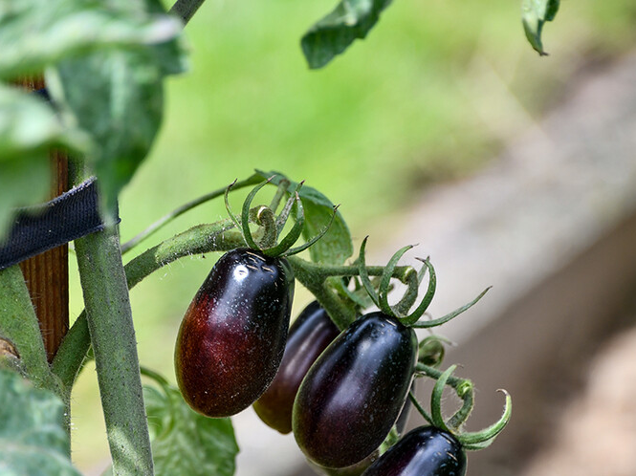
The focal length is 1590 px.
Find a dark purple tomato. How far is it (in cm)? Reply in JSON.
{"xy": [233, 333], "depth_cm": 38.8}
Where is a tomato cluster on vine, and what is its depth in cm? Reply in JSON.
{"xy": [336, 406], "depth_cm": 39.8}
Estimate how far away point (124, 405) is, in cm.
36.3
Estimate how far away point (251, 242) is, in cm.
39.3
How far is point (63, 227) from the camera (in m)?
0.354
